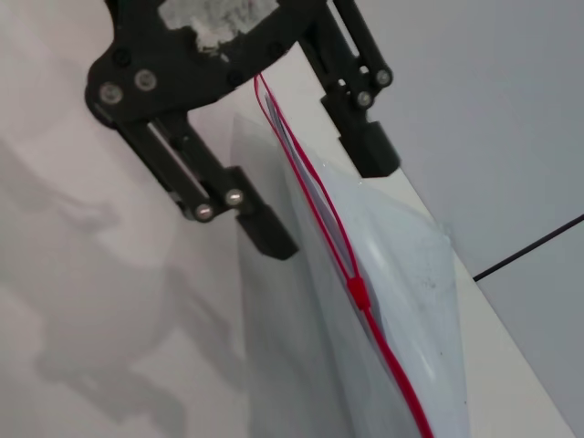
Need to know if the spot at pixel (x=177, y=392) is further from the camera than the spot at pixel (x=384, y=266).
No.
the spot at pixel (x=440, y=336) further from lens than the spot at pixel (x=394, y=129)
No.
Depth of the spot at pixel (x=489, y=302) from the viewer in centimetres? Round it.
Roughly 45 centimeters.
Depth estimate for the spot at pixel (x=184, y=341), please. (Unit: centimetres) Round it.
Roughly 28 centimeters.
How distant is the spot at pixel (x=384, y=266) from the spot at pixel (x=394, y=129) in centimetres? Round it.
Roughly 14 centimeters.
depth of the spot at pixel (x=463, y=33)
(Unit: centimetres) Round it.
Roughly 41 centimeters.
